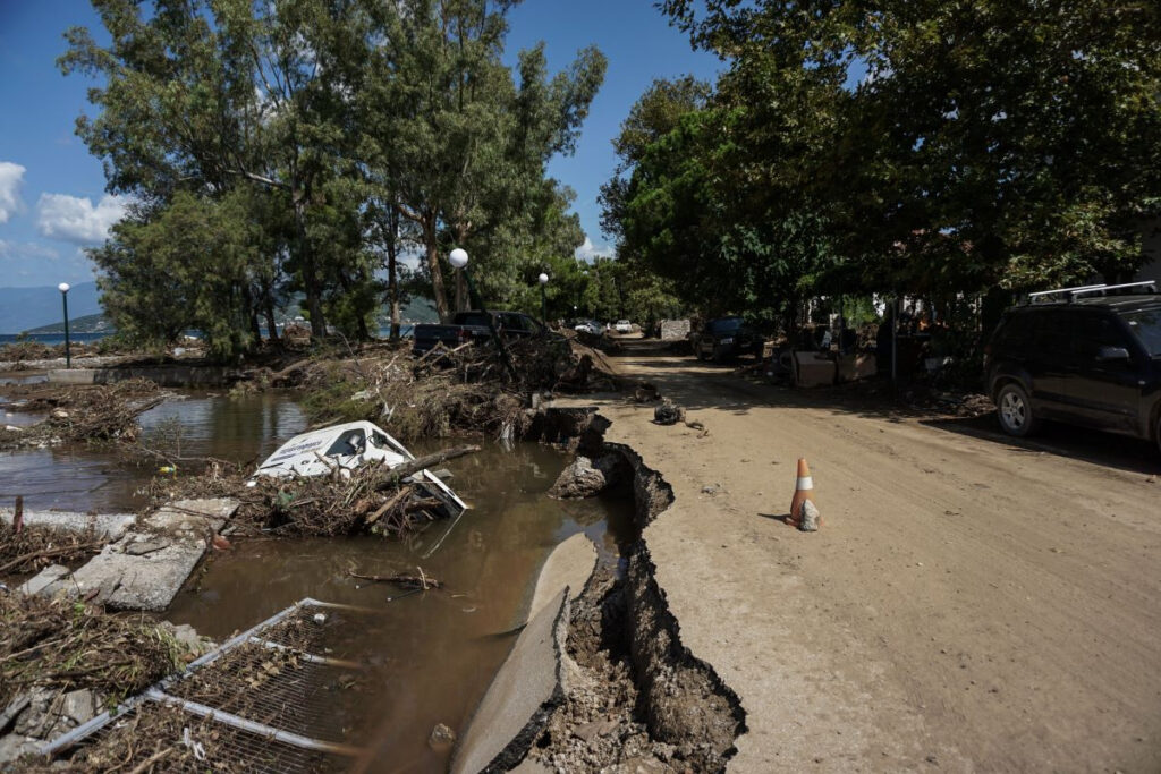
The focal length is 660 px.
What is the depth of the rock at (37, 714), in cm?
384.6
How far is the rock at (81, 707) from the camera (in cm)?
396.7
